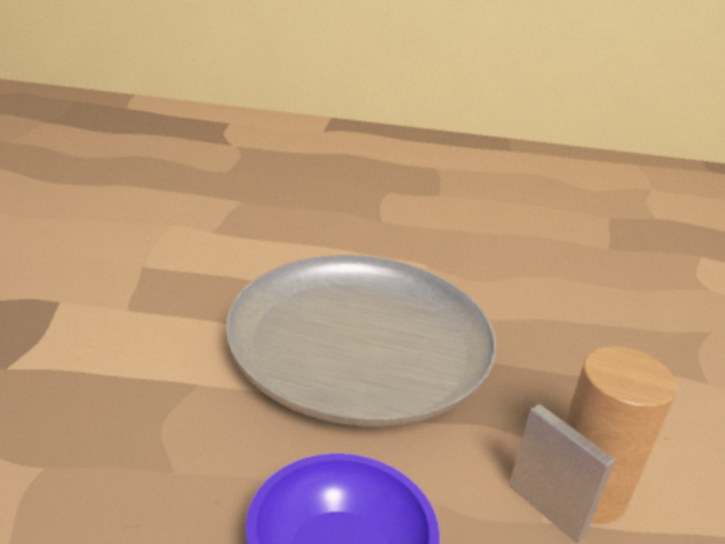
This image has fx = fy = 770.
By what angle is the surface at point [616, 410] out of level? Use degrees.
Around 90°
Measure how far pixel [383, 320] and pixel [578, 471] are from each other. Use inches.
Around 7.4 in
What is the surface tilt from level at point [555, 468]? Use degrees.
Around 90°
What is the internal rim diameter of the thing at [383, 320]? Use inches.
Around 6.6 in
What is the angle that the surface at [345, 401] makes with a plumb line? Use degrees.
Around 90°
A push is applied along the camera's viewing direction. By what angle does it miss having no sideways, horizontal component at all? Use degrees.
Around 58°
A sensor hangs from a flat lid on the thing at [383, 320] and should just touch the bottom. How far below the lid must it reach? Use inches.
Around 0.6 in
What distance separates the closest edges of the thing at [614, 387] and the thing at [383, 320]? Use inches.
Around 2.2 in
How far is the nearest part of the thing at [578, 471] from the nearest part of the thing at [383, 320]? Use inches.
Around 2.0 in
